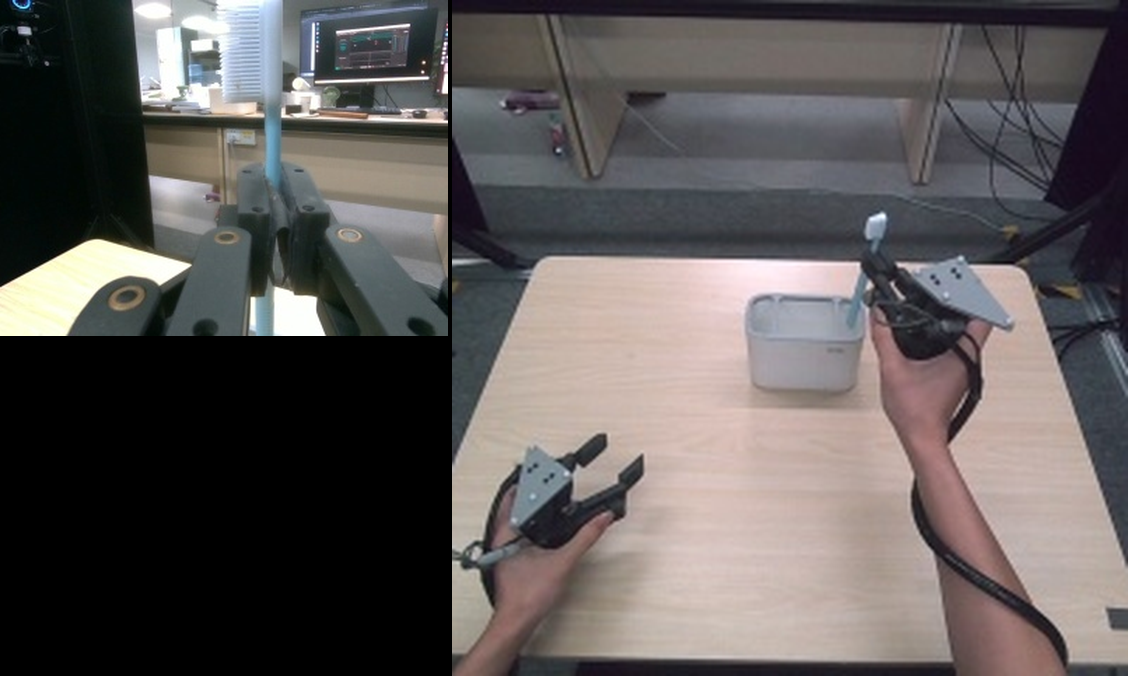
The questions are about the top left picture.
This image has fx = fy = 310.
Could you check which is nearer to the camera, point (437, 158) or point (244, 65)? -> point (244, 65)
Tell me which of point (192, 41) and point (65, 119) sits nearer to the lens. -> point (65, 119)
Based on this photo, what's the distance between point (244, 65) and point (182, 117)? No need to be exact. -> approximately 1.1 meters
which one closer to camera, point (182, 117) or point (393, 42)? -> point (182, 117)
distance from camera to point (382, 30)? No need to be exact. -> approximately 1.5 meters
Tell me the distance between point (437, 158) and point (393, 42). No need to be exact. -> approximately 0.7 meters
